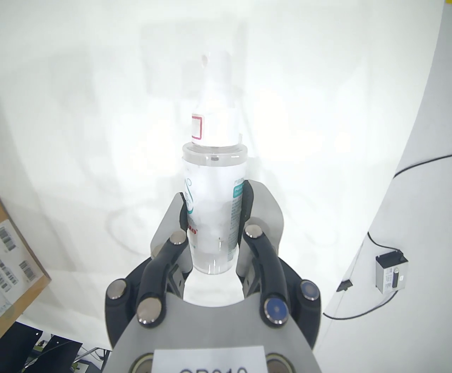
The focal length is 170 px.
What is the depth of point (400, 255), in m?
0.81
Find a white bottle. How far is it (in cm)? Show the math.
Location: (215, 155)
Opposite edges: (183, 163), (246, 161)
Apparent size = √((246 - 183)² + (163 - 161)²) = 63 px
Physical size ≈ 3.4 cm
Depth = focal length · physical size / apparent size = 170 · 3.4 / 63 = 9.2 cm
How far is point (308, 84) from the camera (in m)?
0.10
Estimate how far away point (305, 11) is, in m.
0.09
